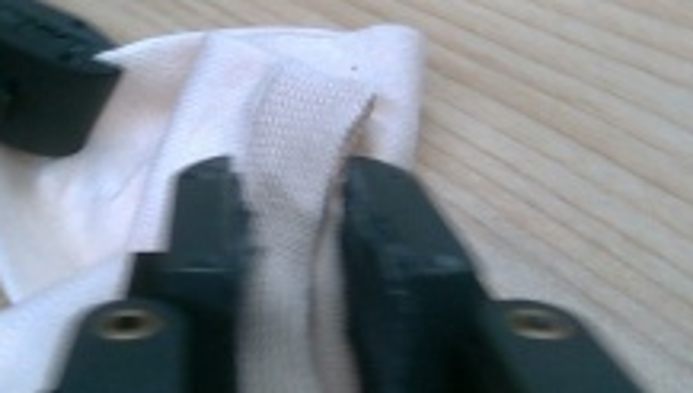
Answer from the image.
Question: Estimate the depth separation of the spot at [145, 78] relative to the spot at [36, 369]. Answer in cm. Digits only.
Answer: 2.8

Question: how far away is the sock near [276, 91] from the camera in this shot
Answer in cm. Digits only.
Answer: 10.2

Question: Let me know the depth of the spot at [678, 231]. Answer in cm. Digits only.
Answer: 12.5

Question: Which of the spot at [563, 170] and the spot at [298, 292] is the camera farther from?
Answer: spot at [563, 170]

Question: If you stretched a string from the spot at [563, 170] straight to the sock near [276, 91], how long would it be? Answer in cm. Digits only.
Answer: 5.8

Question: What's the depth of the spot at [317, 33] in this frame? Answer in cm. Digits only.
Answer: 13.5

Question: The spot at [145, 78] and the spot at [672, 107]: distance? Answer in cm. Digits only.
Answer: 9.7

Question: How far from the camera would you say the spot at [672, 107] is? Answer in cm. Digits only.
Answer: 13.8

